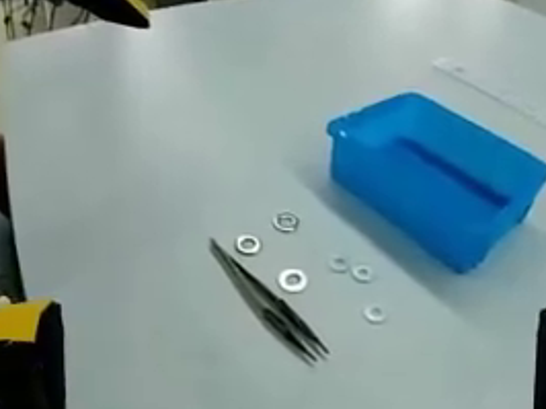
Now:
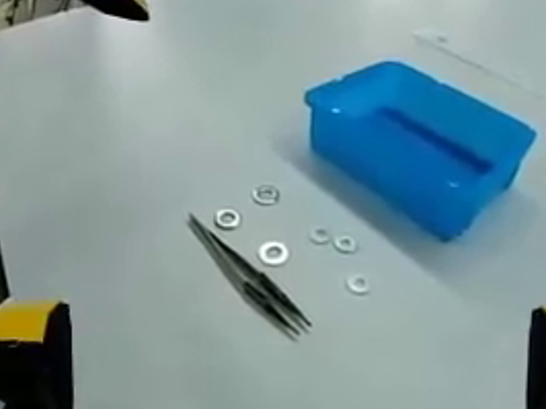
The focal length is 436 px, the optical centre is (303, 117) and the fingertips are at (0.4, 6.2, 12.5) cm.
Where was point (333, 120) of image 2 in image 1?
[354, 150]
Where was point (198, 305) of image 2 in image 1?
[214, 325]
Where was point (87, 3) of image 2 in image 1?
[98, 15]
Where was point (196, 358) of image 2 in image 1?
[214, 380]
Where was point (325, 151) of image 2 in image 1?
[345, 180]
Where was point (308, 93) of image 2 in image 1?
[331, 124]
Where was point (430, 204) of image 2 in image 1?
[446, 236]
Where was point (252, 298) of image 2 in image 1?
[272, 324]
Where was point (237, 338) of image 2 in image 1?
[254, 361]
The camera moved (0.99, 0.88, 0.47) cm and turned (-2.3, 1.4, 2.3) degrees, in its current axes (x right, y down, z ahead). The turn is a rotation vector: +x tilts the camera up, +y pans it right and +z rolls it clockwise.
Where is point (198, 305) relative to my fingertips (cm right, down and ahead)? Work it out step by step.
Match in image 1: (214, 325)
Lens distortion: too large to triangulate
Depth by eye ≈ 24.5 cm
Right of the camera ≈ -6.5 cm
Down from the camera ≈ 11.6 cm
From the fingertips = (right, down, depth) − fingertips = (-6.5, 11.6, 24.5) − (0.4, 6.2, 12.5) = (-6.9, 5.4, 12.0) cm
Would closing now pinch that exact spot? no
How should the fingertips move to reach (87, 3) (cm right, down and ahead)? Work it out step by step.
Match in image 1: (98, 15)
Lens distortion: too large to triangulate
Depth by eye ≈ 27.5 cm
Right of the camera ≈ -15.4 cm
Down from the camera ≈ -8.1 cm
From the fingertips = (right, down, depth) − fingertips = (-15.4, -8.1, 27.5) − (0.4, 6.2, 12.5) = (-15.8, -14.3, 15.0) cm
Would closing now pinch that exact spot? no
